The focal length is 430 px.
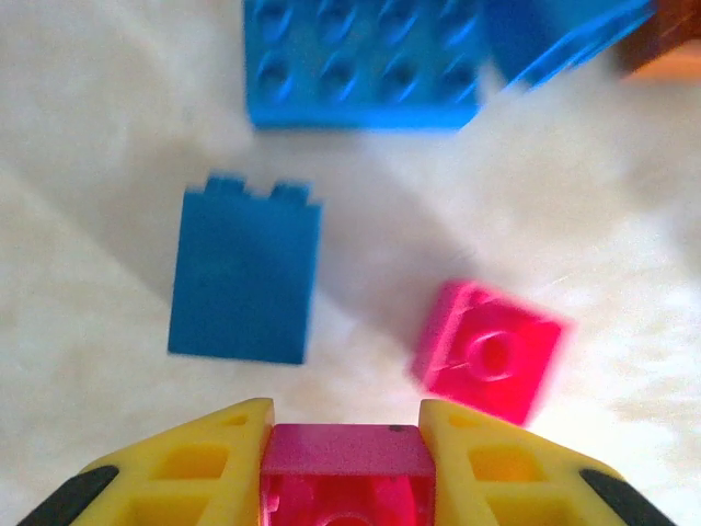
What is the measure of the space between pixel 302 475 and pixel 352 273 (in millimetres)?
71

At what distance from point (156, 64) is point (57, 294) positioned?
0.07 m

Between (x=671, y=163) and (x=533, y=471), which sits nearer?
(x=533, y=471)

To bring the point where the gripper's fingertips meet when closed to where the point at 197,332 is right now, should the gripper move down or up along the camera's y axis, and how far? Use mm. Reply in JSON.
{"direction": "up", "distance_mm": 19}

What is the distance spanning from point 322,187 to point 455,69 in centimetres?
4.9

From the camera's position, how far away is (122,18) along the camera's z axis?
0.13 m

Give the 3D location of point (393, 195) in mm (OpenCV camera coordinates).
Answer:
(16, -22, 134)

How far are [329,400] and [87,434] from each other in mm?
72

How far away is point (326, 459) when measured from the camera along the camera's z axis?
2.82 inches

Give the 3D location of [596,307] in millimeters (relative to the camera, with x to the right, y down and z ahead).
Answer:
(83, 13, 141)

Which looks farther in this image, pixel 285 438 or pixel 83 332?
pixel 83 332

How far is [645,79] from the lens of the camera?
13.8cm

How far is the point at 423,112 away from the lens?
11.6 cm

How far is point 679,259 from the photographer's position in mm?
143

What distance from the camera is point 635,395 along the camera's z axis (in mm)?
142

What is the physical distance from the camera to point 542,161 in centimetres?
13.8

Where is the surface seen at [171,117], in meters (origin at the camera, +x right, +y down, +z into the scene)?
(-0.051, -0.044, 0.127)

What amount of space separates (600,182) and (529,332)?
6.2 cm

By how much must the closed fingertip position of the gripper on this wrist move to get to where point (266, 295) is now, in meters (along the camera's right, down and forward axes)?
(-0.018, -0.028, 0.005)

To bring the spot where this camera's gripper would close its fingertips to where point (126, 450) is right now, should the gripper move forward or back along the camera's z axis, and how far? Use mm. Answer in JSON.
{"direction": "back", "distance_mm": 25}

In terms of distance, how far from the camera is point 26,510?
0.12 m

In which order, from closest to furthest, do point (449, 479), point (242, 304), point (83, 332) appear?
point (449, 479), point (242, 304), point (83, 332)

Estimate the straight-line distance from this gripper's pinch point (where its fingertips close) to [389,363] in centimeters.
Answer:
4.3

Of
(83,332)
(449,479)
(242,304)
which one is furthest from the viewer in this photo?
(83,332)

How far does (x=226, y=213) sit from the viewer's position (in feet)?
0.32

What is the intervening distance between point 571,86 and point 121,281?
0.15 m
